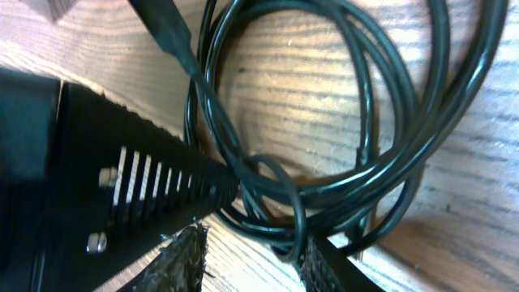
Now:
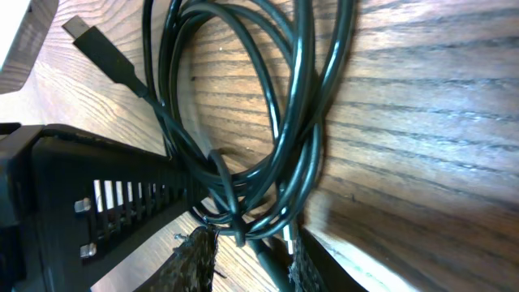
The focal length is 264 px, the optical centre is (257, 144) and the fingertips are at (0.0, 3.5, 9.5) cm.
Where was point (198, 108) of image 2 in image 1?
[242, 102]
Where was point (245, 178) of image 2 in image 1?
[314, 189]
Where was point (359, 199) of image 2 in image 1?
[456, 210]
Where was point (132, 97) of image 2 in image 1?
[137, 84]
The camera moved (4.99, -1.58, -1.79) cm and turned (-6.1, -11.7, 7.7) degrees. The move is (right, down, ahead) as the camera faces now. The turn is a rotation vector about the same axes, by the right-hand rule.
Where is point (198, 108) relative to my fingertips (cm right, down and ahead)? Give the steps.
Match in image 1: (242, 102)
Lens distortion: small
With the camera's turn undone = (242, 102) rotated by (6.1, 11.7, -7.7) degrees = (289, 71)
Disparity in x = 289 - 198 = 91 px
Pixels from centre = 289 - 257 = 32 px
Depth = (focal length * move right - pixels from centre * move ahead) / disparity = (264 * 4.99 - 32 * (-1.79)) / 91 = (1317.36 - (-57.28)) / 91 = 1374.64 / 91 = 15.1 cm
Right of the camera = (x - centre x) * depth / focal length = (198 - 257) * 15.1 / 264 = -3.4 cm
Down from the camera = (y - centre y) * depth / focal length = (108 - 144) * 15.1 / 264 = -2.1 cm
Offset = (right, down, depth) - fingertips = (-3.4, -2.1, 15.1) - (0.0, 3.5, 9.5) = (-3.4, -5.6, 5.6) cm
Would closing now pinch that exact spot? no
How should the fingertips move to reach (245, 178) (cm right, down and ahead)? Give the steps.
Match in image 1: (314, 189)
Lens distortion: small
With the camera's turn undone = (314, 189) rotated by (6.1, 11.7, -7.7) degrees = (377, 150)
Disparity in x = 377 - 245 = 132 px
Pixels from centre = 377 - 257 = 120 px
Depth = (focal length * move right - pixels from centre * move ahead) / disparity = (264 * 4.99 - 120 * (-1.79)) / 132 = (1317.36 - (-214.8)) / 132 = 1532.16 / 132 = 11.6 cm
Right of the camera = (x - centre x) * depth / focal length = (245 - 257) * 11.6 / 264 = -0.5 cm
Down from the camera = (y - centre y) * depth / focal length = (178 - 144) * 11.6 / 264 = 1.5 cm
Offset = (right, down, depth) - fingertips = (-0.5, 1.5, 11.6) - (0.0, 3.5, 9.5) = (-0.5, -2.0, 2.1) cm
Would closing now pinch that exact spot? no
